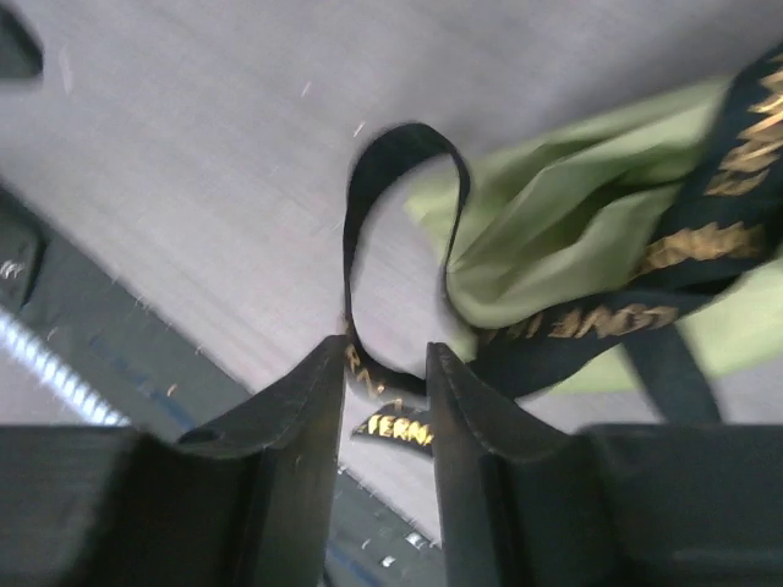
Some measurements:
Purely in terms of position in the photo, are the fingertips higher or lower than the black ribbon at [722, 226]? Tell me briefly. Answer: In the photo, the fingertips appear lower than the black ribbon at [722, 226].
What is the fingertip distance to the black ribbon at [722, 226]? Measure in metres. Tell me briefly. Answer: It measures 0.105 m.
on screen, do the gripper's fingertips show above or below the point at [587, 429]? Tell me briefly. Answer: In the image, the gripper's fingertips are above the point at [587, 429].
